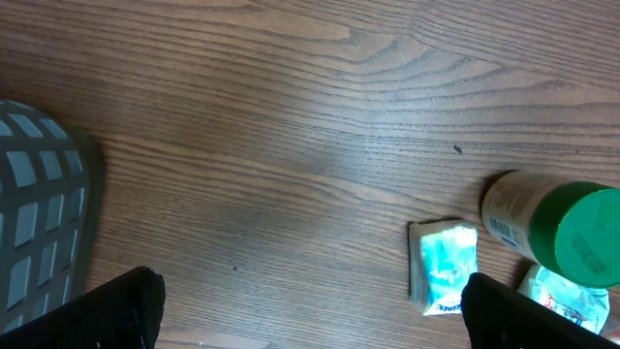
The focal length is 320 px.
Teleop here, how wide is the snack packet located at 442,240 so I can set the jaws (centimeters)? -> approx. 5.2 cm
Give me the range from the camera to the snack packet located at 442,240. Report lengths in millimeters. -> approx. 249 mm
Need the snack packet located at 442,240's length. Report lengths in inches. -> approx. 2.9 in
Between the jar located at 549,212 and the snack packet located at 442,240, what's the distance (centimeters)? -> approx. 7.5 cm
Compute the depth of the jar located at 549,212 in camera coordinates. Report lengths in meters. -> approx. 0.201 m
